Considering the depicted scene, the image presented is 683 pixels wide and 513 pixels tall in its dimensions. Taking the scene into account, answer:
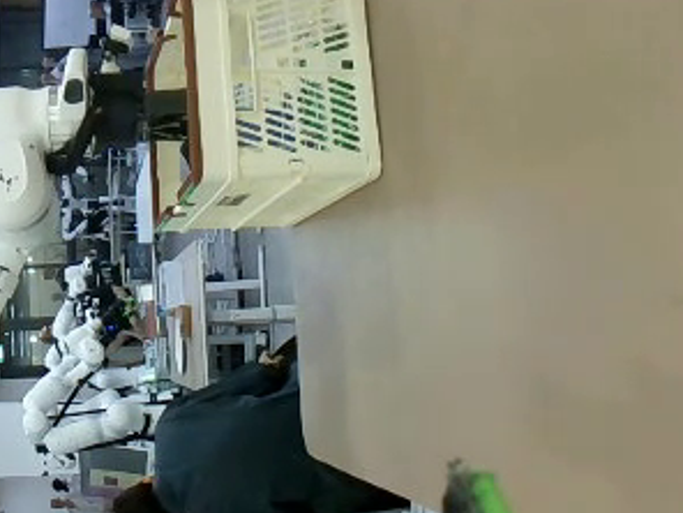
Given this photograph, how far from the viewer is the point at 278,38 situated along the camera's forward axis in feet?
2.831

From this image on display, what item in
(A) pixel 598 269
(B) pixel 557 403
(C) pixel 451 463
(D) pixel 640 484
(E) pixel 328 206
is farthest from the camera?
(E) pixel 328 206

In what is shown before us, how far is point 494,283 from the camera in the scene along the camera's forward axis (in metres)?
0.673

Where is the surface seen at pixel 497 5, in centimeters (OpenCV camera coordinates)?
(12.8, -20.0, 64.2)

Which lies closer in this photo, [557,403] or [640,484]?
[640,484]

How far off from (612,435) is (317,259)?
66.2 cm

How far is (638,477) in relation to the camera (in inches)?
19.57

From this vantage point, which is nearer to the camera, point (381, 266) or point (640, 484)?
point (640, 484)

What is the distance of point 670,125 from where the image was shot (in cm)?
46.2

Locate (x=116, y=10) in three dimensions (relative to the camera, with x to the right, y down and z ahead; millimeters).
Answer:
(-1453, -1633, 5187)

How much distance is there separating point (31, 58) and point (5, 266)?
4511mm

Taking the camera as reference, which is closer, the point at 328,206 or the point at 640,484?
the point at 640,484

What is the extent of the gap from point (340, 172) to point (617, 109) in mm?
409

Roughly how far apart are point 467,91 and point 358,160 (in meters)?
0.204

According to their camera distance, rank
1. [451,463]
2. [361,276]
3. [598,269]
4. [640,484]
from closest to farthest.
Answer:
[640,484], [598,269], [451,463], [361,276]

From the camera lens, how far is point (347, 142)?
2.889ft

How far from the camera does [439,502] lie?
0.781 m

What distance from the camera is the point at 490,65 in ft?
2.165

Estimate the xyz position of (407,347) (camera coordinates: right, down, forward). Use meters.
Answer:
(0.069, 0.093, 0.853)

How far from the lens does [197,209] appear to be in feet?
3.224

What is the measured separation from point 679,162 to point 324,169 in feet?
1.528

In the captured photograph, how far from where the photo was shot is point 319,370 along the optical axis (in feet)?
3.757

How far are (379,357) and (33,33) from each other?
15.770ft
